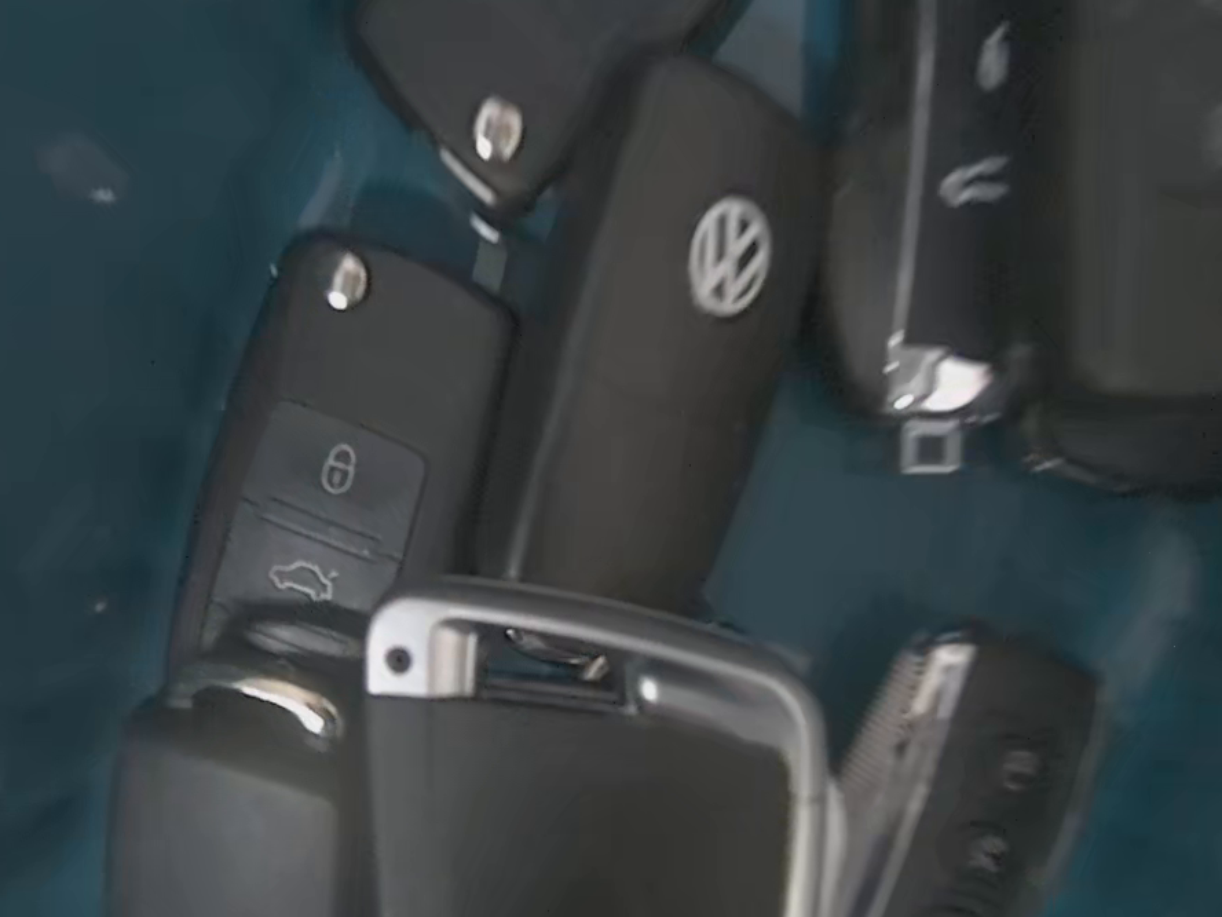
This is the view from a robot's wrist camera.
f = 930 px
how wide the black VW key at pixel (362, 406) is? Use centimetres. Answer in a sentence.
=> I'd say 3.3cm.
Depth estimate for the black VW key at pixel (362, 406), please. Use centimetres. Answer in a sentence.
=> It's about 11.8cm away.
